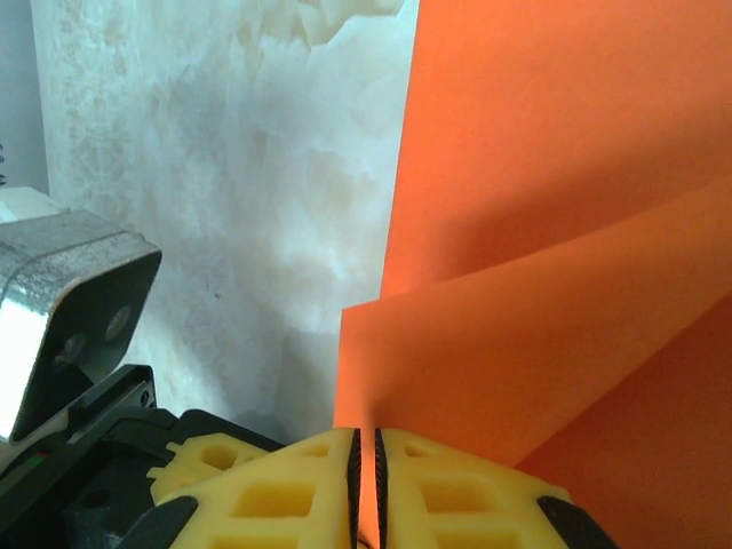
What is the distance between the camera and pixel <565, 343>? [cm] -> 7.3 centimeters.
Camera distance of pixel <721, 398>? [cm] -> 6.4 centimeters.
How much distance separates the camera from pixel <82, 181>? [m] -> 0.368 meters.
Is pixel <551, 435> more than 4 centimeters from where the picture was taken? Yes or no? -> Yes.
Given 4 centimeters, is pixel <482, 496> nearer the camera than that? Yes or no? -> No.
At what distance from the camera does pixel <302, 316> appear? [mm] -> 148 millimeters.
